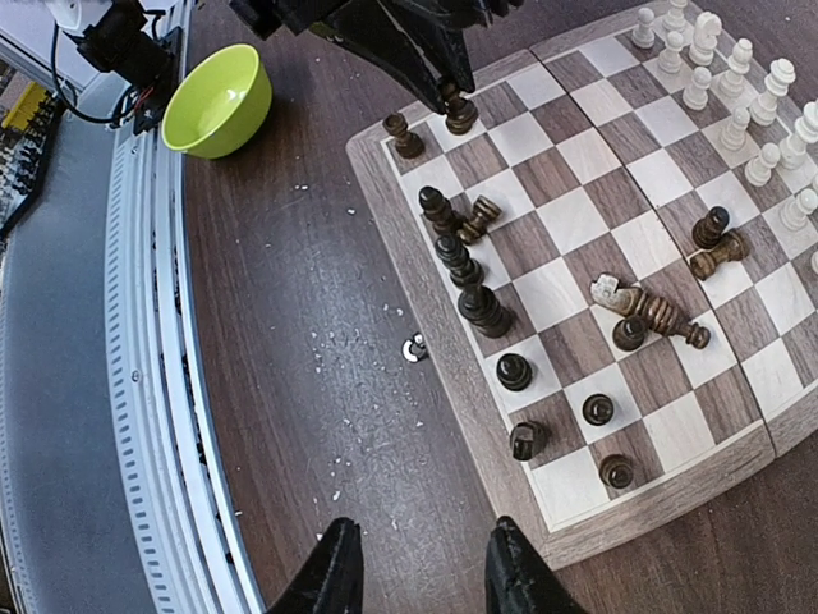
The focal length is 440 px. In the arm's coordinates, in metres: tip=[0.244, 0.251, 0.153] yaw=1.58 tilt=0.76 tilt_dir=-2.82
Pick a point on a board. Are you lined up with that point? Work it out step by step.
Board: pixel (601, 169)
Where the gripper would land, going straight down: (491, 481)
Offset right in the image ≈ 0.074 m
Offset up in the image ≈ 0.159 m
Image right, in the arm's axes = (cos(yaw), sin(yaw)) = (cos(1.58), sin(1.58)) = (-0.009, 1.000)
Image up, in the arm's axes = (-sin(yaw), cos(yaw)) = (-1.000, -0.009)
Move = offset right × image right + offset up × image up = 0.074 × (-0.009, 1.000) + 0.159 × (-1.000, -0.009) = (-0.160, 0.073) m
Target = tip + move = (0.244, 0.251) + (-0.160, 0.073) = (0.084, 0.324) m
Length of the move = √((-0.160)² + 0.073²) = 0.176 m
Lined up (within 0.02 m)? 0.176 ≥ 0.02, so no
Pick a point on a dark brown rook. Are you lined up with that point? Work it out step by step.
Dark brown rook: pixel (410, 146)
Where the gripper would land, going straight down: (491, 481)
Offset right in the image ≈ -0.034 m
Offset up in the image ≈ 0.190 m
Image right, in the arm's axes = (cos(yaw), sin(yaw)) = (cos(1.58), sin(1.58)) = (-0.009, 1.000)
Image up, in the arm's axes = (-sin(yaw), cos(yaw)) = (-1.000, -0.009)
Move = offset right × image right + offset up × image up = -0.034 × (-0.009, 1.000) + 0.190 × (-1.000, -0.009) = (-0.190, -0.036) m
Target = tip + move = (0.244, 0.251) + (-0.190, -0.036) = (0.054, 0.215) m
Length of the move = √((-0.190)² + (-0.036)²) = 0.193 m
Lined up (within 0.02 m)? 0.193 ≥ 0.02, so no
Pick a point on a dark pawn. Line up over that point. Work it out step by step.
Dark pawn: pixel (515, 374)
Where the gripper would land, going straight down: (491, 481)
Offset right in the image ≈ 0.015 m
Offset up in the image ≈ 0.050 m
Image right, in the arm's axes = (cos(yaw), sin(yaw)) = (cos(1.58), sin(1.58)) = (-0.009, 1.000)
Image up, in the arm's axes = (-sin(yaw), cos(yaw)) = (-1.000, -0.009)
Move = offset right × image right + offset up × image up = 0.015 × (-0.009, 1.000) + 0.050 × (-1.000, -0.009) = (-0.050, 0.015) m
Target = tip + move = (0.244, 0.251) + (-0.050, 0.015) = (0.194, 0.266) m
Length of the move = √((-0.050)² + 0.015²) = 0.052 m
Already lined up (within 0.02 m)? 0.052 ≥ 0.02, so no
